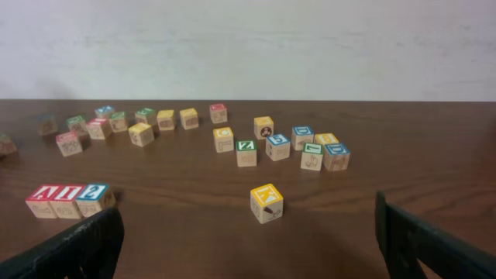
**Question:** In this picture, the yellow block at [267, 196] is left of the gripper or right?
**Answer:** right

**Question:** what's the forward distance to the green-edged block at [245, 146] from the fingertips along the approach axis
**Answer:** 27.9 cm

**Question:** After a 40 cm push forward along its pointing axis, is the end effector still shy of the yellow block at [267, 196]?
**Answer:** no

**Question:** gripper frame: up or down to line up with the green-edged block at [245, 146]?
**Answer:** down

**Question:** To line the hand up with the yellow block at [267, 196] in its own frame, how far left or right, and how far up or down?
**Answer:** right by 2.5 cm, down by 11.4 cm

